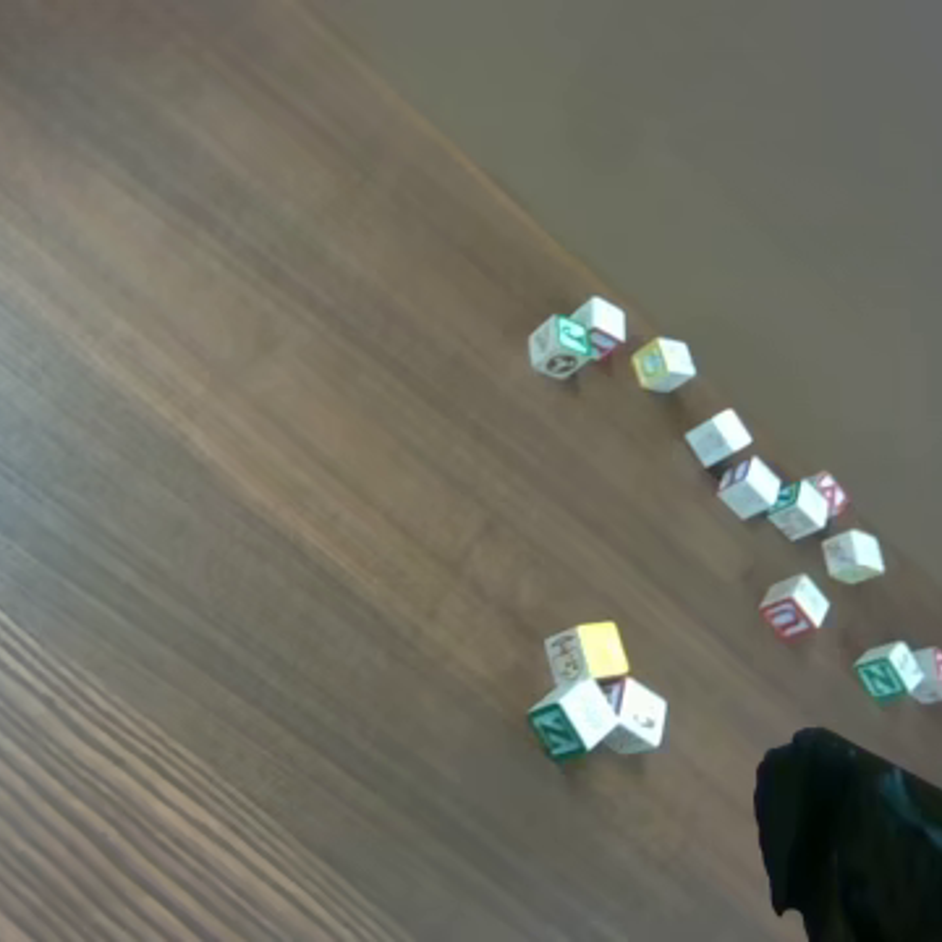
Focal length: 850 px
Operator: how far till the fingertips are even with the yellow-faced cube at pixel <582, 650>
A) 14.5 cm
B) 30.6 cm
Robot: B) 30.6 cm
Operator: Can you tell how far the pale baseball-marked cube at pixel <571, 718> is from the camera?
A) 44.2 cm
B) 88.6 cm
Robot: A) 44.2 cm
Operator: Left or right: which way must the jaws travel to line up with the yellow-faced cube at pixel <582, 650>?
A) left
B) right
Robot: B) right
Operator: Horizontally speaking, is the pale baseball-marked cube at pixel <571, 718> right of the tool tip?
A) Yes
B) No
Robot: A) Yes
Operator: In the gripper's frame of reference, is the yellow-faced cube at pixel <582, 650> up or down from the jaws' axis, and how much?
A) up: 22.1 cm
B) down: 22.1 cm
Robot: B) down: 22.1 cm
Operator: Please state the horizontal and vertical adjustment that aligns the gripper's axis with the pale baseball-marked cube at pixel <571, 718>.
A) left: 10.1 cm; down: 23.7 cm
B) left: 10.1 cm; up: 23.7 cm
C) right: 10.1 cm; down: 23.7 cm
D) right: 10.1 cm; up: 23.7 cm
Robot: C) right: 10.1 cm; down: 23.7 cm
